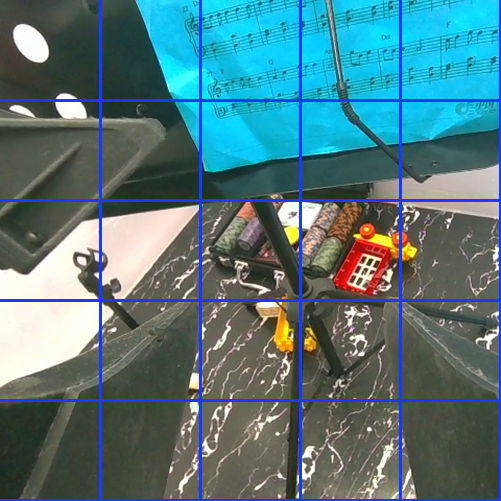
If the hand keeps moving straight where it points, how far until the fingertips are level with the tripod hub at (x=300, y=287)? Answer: 18.6 centimeters
